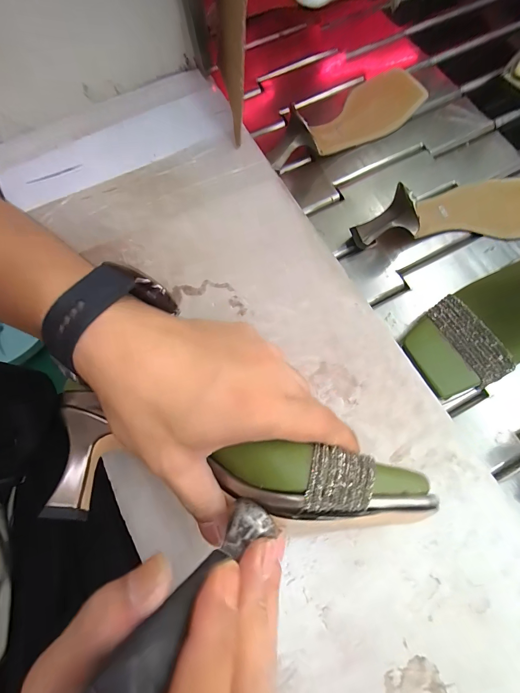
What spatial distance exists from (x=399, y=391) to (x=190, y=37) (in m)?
0.422

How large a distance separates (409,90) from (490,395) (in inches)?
15.01

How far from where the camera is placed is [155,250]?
0.282m

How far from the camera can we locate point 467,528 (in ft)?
0.743

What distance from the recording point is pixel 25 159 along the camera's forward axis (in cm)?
31.8

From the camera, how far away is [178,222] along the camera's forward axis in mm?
297

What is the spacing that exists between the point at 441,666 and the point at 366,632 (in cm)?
4.9

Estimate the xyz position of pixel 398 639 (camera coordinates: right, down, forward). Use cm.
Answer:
(9.2, 19.4, 21.0)

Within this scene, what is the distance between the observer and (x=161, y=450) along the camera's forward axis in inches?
6.19

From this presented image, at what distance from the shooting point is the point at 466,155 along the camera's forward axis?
0.386 m

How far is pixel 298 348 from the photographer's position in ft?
0.870

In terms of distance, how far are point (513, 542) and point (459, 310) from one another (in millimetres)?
185

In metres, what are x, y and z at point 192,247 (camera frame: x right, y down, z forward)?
(-0.060, -0.089, 0.286)

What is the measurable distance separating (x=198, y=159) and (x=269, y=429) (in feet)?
0.923

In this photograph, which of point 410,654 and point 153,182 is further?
point 153,182

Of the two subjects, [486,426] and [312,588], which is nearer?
[312,588]

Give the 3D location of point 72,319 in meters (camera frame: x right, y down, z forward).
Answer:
(-0.094, -0.014, 0.160)

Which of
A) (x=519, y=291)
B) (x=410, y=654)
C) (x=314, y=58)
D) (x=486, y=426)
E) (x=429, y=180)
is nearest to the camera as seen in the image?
(x=410, y=654)

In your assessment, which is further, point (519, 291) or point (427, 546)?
point (519, 291)

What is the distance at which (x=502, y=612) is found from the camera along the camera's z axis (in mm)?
214

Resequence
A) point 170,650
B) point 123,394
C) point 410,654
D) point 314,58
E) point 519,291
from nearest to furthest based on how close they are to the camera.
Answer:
1. point 170,650
2. point 123,394
3. point 410,654
4. point 519,291
5. point 314,58

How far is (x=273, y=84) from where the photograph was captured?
0.427 m

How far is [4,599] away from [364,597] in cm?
29.9
